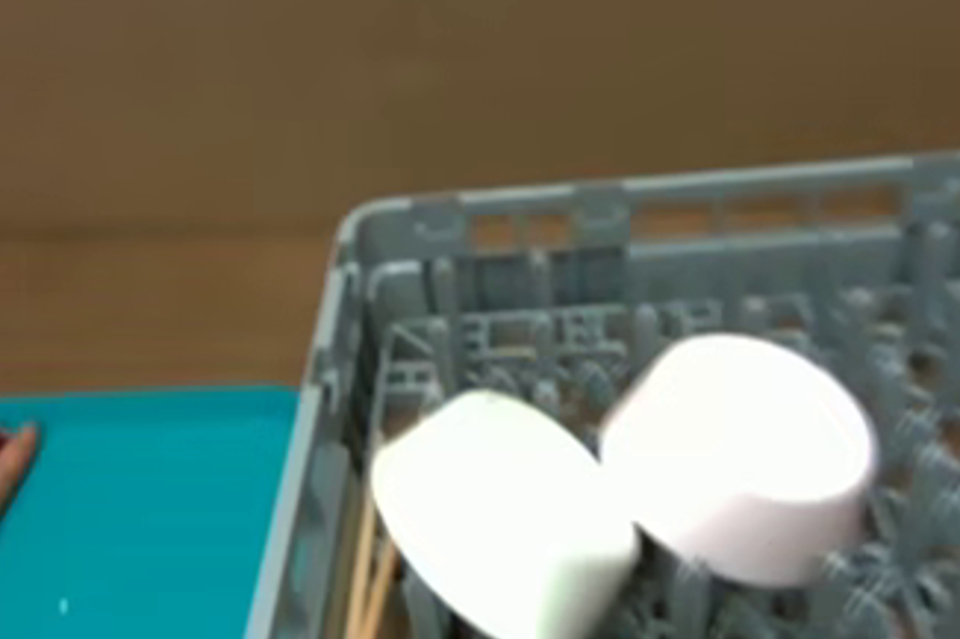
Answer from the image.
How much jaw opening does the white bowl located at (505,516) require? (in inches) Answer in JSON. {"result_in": 4.1}
